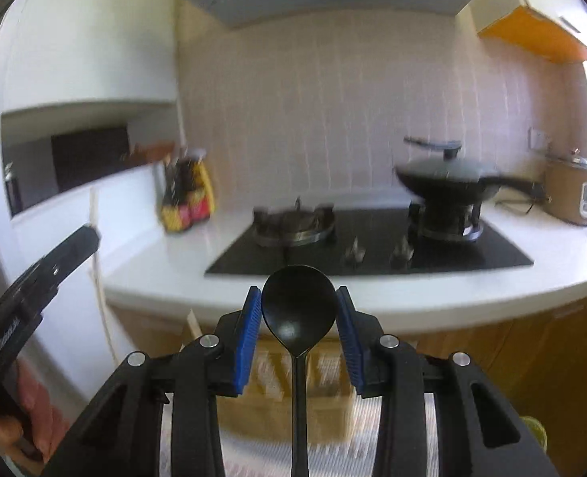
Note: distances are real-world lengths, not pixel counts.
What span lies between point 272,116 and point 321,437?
911 millimetres

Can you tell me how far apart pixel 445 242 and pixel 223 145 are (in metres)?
0.83

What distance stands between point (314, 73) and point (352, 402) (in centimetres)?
90.3

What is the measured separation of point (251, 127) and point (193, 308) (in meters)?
0.69

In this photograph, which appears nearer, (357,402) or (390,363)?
(390,363)

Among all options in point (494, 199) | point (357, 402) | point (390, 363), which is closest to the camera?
point (390, 363)

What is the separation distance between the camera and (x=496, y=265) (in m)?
0.37

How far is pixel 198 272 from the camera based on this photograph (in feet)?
1.71

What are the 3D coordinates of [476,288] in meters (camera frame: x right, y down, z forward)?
(0.312, 0.087, 0.331)

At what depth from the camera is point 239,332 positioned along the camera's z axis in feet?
0.29

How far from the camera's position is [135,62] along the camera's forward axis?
0.56m

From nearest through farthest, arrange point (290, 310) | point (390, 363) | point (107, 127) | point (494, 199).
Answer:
point (390, 363) → point (290, 310) → point (494, 199) → point (107, 127)

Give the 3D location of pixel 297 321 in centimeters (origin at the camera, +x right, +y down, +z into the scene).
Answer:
(0.2, 4.0, 11.4)

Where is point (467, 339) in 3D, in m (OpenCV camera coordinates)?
(0.332, 0.196, 0.357)

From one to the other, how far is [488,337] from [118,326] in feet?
3.06

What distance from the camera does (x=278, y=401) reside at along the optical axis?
19.6 cm

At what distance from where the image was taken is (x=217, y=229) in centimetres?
78.1

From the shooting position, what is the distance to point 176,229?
77.7cm

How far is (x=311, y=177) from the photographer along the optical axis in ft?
2.89

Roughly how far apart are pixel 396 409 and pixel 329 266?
0.43 meters

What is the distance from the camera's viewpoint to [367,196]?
846 millimetres

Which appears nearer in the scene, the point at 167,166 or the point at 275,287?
the point at 275,287

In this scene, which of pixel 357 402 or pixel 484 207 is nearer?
pixel 357 402
